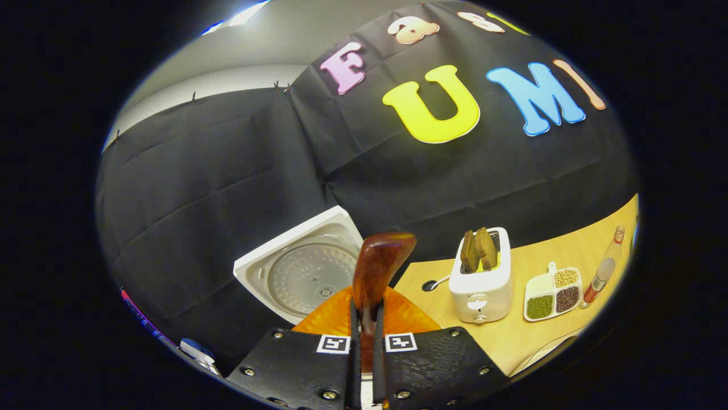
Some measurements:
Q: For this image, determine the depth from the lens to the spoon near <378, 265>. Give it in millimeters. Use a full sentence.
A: In camera coordinates, the spoon near <378, 265> has a depth of 91mm.
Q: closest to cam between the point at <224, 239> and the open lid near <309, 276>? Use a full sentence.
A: Comparing how far the point at <224, 239> and the open lid near <309, 276> are from the camera, the nearer is the open lid near <309, 276>.
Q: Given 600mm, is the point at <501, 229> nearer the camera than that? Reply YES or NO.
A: YES
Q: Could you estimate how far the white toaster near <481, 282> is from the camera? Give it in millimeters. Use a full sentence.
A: In this image, the depth of the white toaster near <481, 282> is roughly 255mm.
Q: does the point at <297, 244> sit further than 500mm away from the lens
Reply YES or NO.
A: NO
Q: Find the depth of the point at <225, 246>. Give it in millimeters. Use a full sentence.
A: Along the camera's viewing axis, the point at <225, 246> is 740mm out.
